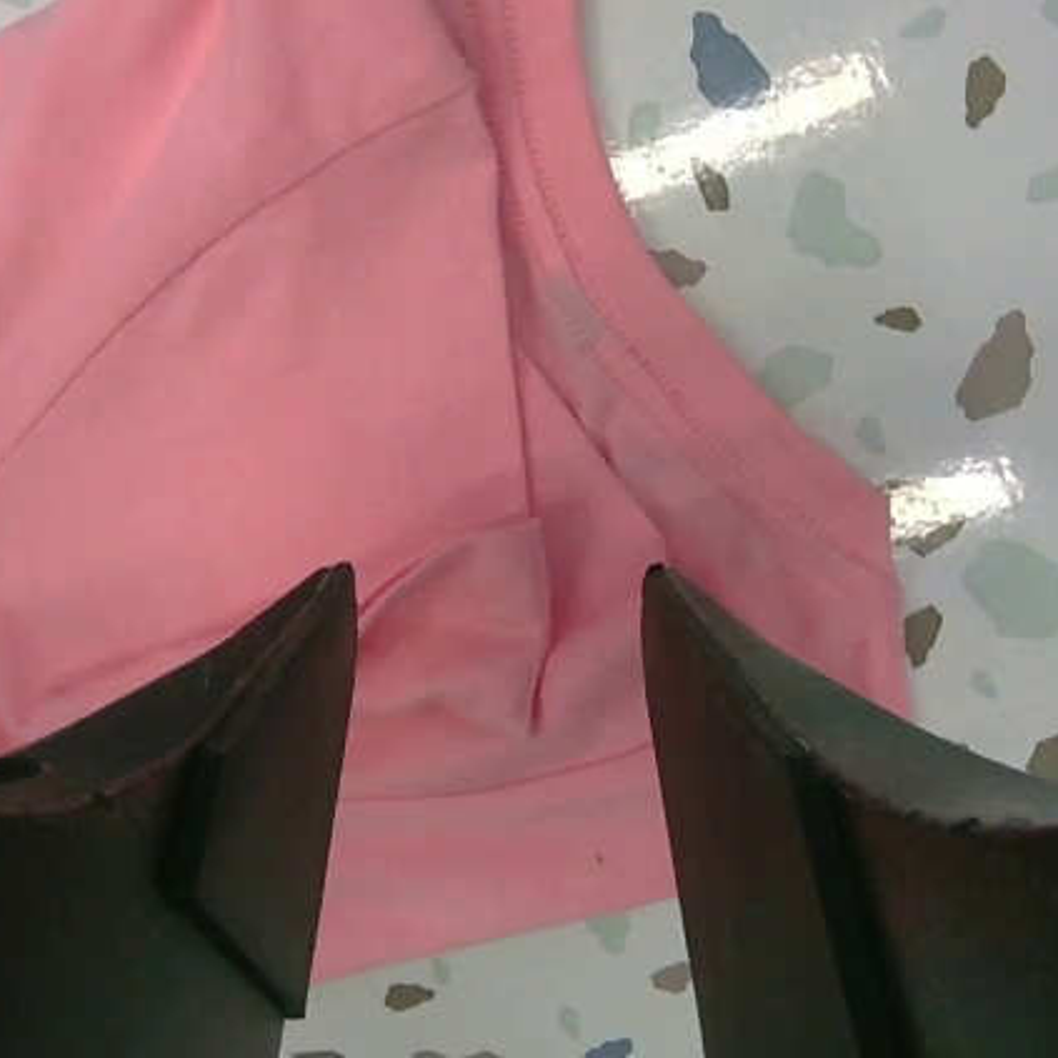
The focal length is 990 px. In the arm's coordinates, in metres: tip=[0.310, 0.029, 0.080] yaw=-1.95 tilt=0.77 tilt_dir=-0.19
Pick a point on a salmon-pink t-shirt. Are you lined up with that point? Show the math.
Salmon-pink t-shirt: at (248, 276)
Where the gripper would land if lowered vertically: (556, 518)
Offset right in the picture: about -0.064 m
Offset up in the picture: about 0.052 m
Picture right, in the arm's axes = (cos(yaw), sin(yaw)) = (cos(-1.95), sin(-1.95)) = (-0.370, -0.929)
Picture up, in the arm's axes = (-sin(yaw), cos(yaw)) = (0.929, -0.370)
Move = offset right * picture right + offset up * picture up = -0.064 * (-0.370, -0.929) + 0.052 * (0.929, -0.370) = (0.072, 0.040) m
Target = tip + move = (0.310, 0.029) + (0.072, 0.040) = (0.382, 0.069) m
Length of the move = sqrt(0.072^2 + 0.040^2) = 0.082 m
Lined up (within 0.02 m)? 0.082 >= 0.02, so no
